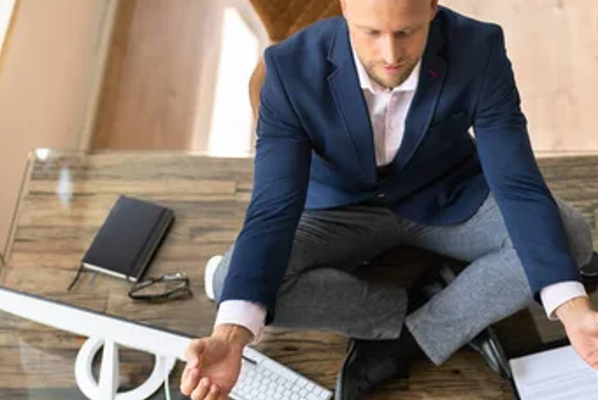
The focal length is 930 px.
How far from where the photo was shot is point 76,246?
6.81 ft

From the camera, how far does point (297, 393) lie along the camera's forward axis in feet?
5.93

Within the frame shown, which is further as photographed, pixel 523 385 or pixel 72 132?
pixel 72 132

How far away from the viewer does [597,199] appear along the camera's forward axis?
2015 mm

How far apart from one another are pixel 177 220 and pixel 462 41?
0.76 m

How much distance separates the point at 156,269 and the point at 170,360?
0.80 feet

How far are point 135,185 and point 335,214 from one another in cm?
50

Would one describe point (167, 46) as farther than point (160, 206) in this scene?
Yes

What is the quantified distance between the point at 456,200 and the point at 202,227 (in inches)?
22.4

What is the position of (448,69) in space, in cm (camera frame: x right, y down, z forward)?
(28, -25, 174)

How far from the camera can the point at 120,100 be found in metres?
3.08

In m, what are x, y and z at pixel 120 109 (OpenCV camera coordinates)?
(-0.58, -0.29, 3.06)

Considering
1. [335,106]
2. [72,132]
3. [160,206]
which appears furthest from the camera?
[72,132]

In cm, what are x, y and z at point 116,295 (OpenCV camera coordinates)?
(-38, 20, 200)

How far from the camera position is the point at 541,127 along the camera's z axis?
2870 millimetres

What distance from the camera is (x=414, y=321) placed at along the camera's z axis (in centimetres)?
182

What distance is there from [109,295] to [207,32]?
56.2 inches

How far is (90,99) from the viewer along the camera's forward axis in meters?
3.06

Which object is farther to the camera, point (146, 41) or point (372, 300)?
point (146, 41)

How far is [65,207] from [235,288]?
62cm

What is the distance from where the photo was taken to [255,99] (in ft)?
8.09

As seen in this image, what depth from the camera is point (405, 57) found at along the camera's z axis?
155cm

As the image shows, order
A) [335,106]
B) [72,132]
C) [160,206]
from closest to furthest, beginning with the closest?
1. [335,106]
2. [160,206]
3. [72,132]
